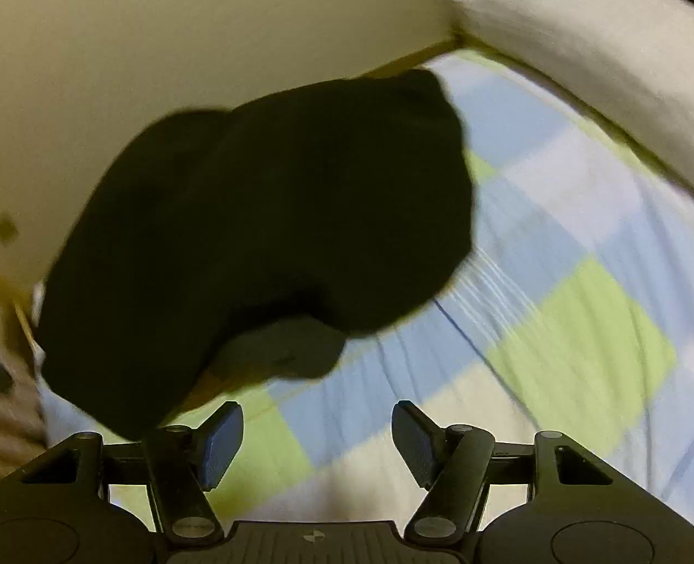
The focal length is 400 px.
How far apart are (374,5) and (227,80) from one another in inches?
23.82

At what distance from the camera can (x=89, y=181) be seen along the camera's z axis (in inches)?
44.01

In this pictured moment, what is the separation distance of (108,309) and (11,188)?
1.064m

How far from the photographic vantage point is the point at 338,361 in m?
0.332

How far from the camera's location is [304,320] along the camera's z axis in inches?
13.10

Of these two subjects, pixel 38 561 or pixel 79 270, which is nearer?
pixel 38 561

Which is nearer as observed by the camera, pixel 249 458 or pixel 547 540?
pixel 547 540

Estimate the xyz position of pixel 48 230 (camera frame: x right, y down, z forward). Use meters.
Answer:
(-1.017, -0.204, 1.123)

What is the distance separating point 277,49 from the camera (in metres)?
1.188

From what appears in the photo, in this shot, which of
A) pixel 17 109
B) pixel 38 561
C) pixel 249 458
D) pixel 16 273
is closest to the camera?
pixel 38 561

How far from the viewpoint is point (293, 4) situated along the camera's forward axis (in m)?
1.091

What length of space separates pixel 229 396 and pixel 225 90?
1177mm

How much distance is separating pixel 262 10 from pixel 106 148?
66.2cm

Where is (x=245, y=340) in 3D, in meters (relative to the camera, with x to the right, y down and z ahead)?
(-0.083, 0.048, 0.326)

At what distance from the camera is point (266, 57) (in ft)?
3.903

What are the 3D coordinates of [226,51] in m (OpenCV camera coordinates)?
(-0.355, -0.738, 1.098)

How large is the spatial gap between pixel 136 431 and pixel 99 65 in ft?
3.578

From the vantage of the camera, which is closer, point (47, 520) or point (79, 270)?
point (47, 520)

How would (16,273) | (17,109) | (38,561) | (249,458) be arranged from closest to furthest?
(38,561) < (249,458) < (17,109) < (16,273)

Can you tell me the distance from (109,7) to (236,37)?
41.7cm

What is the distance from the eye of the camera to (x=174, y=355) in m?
0.321

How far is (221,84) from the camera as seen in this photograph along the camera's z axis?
1.176 metres

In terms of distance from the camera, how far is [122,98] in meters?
1.005
